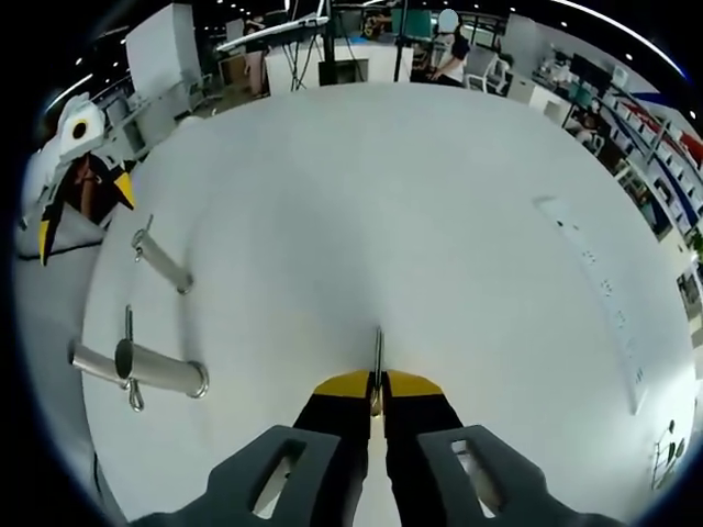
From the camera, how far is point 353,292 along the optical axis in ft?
0.489

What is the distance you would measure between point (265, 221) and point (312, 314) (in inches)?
3.66

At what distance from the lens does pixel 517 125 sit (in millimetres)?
358

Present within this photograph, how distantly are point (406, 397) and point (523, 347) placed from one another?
10.6cm

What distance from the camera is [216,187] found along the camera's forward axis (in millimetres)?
206

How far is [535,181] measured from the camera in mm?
237

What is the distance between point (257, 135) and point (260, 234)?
7.82 inches

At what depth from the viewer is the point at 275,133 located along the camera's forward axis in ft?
0.872

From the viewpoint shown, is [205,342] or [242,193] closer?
[205,342]

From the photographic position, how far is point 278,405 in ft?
0.362

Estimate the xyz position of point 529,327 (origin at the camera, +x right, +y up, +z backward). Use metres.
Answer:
(0.121, -0.043, -0.137)

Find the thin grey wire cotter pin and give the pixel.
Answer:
(378, 349)

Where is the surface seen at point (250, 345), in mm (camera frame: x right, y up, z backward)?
(-71, -47, -128)

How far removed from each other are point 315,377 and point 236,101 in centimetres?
373.0

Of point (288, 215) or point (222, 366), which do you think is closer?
point (222, 366)

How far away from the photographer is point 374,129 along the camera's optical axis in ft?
0.884

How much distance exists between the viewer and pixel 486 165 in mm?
240
